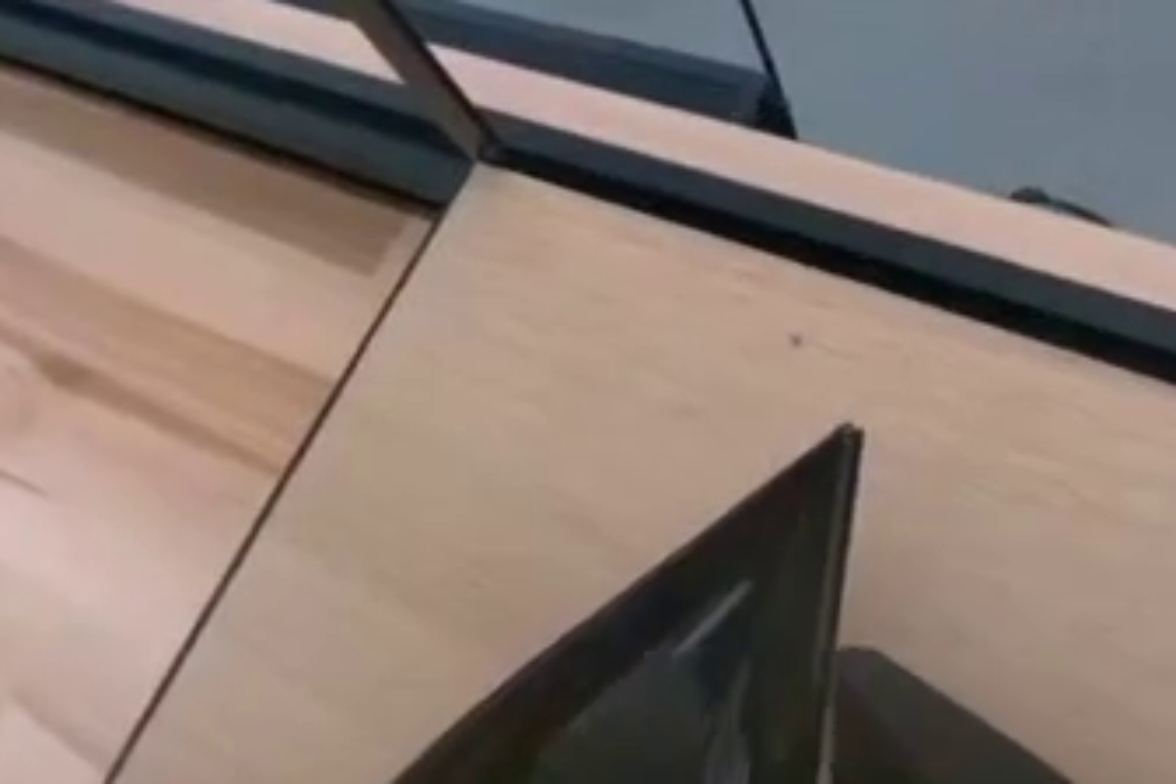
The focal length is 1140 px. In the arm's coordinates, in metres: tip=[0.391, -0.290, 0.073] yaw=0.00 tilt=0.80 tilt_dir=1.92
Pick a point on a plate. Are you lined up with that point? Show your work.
Plate: pixel (771, 712)
Spot straight below the gripper: (814, 730)
Error right in the picture ≈ -0.005 m
Error up in the picture ≈ 0.002 m
Picture right, in the arm's axes = (cos(yaw), sin(yaw)) = (cos(0.00), sin(0.00)) = (1.000, 0.000)
Picture up, in the arm's axes = (-sin(yaw), cos(yaw)) = (0.000, 1.000)
Move = error right × picture right + error up × picture up = -0.005 × (1.000, 0.000) + 0.002 × (0.000, 1.000) = (-0.005, 0.002) m
New position = tip + move = (0.391, -0.290) + (-0.005, 0.002) = (0.386, -0.288) m
Distance to move = √((-0.005)² + 0.002²) = 0.005 m
Lined up (within 0.02 m)? 0.005 < 0.02, so yes
